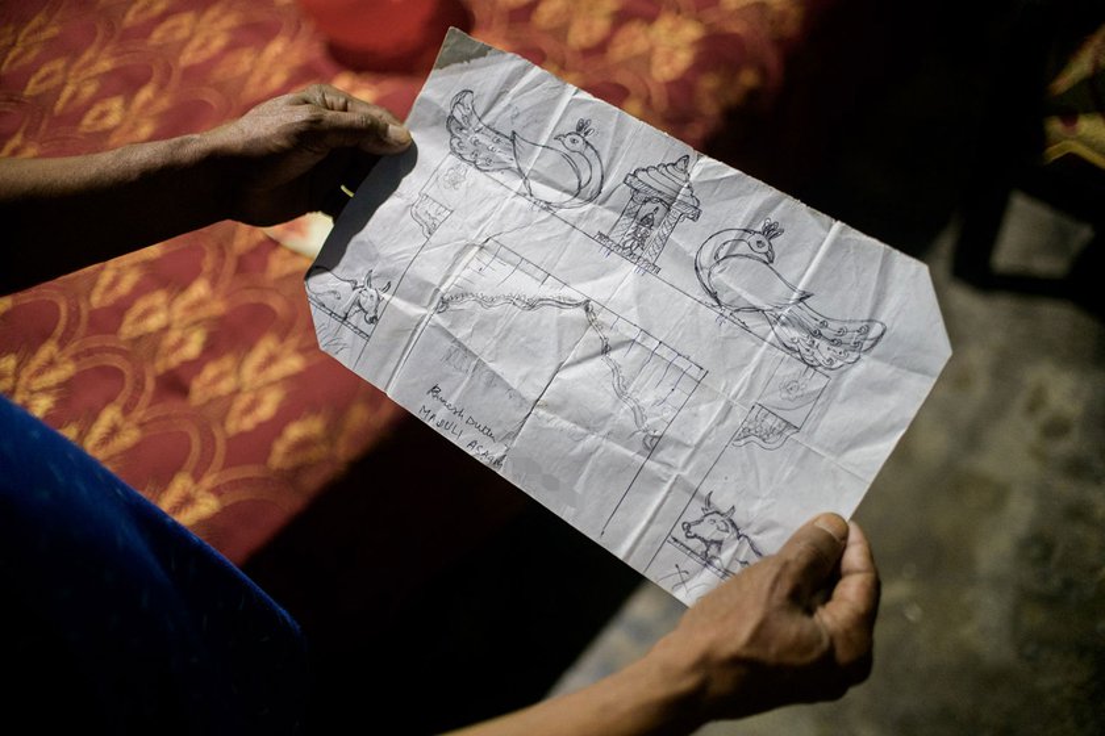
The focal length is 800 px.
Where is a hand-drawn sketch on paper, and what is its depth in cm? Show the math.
Location: (622, 321)
Opposite edges: (359, 189), (885, 458)
Apparent size = sqrt((885 - 359)**2 + (458 - 189)**2) = 591 px
Actual size ~ 34.0 cm
Depth = focal length * actual size / apparent size = 800 * 34.0 / 591 = 46.0 cm
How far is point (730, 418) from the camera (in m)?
0.441
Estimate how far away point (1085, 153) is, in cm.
57.3
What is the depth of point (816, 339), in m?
0.438
